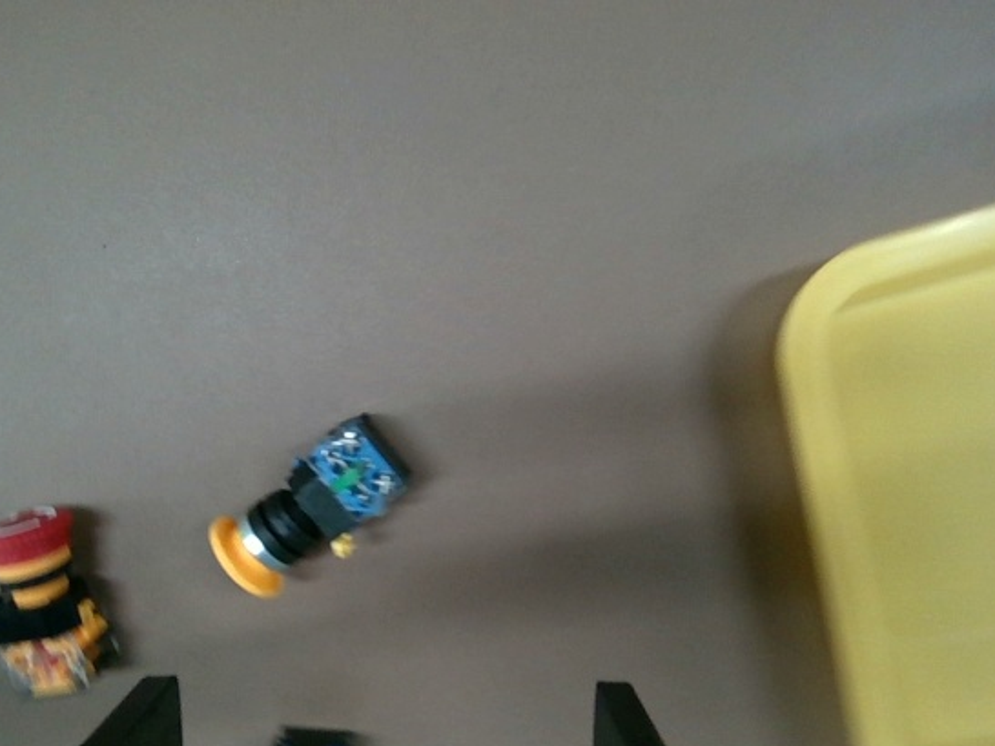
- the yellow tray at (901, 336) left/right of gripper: Right
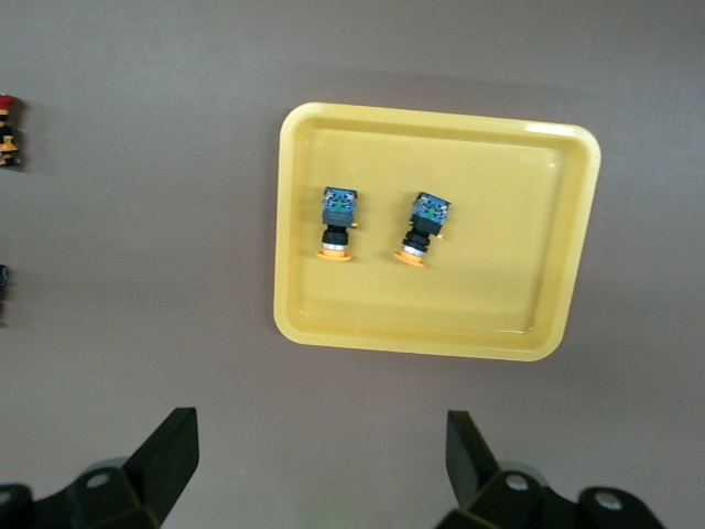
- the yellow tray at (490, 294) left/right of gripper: Right
